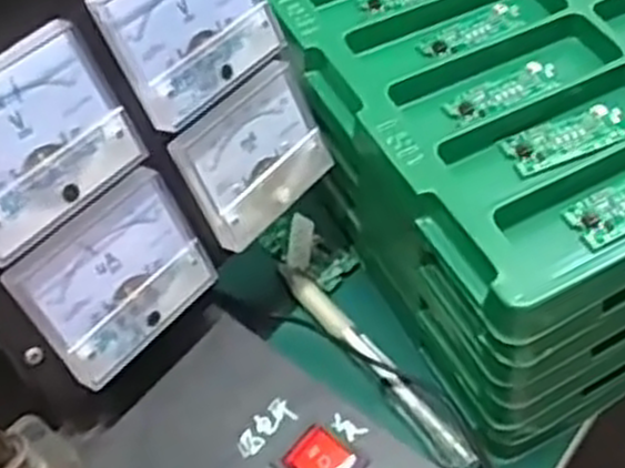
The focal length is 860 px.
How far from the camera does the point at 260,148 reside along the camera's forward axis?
0.373 meters

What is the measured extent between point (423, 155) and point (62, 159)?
0.140 m

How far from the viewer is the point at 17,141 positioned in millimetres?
299

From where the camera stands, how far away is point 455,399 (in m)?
0.391

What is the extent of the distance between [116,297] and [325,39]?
0.156 meters

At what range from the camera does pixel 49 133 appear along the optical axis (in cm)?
30.7

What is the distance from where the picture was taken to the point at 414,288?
1.300 feet

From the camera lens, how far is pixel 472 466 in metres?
0.379

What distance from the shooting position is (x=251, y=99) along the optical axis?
362 millimetres

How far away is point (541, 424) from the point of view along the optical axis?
37.7 cm

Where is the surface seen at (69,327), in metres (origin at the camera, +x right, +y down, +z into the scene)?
(-0.086, 0.033, 0.328)

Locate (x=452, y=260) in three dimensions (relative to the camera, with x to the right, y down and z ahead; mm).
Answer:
(57, 10, 339)

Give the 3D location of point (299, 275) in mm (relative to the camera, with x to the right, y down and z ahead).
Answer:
(-5, 21, 450)

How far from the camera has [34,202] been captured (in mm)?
300

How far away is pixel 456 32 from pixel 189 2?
0.148 metres

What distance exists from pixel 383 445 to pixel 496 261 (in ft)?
0.282
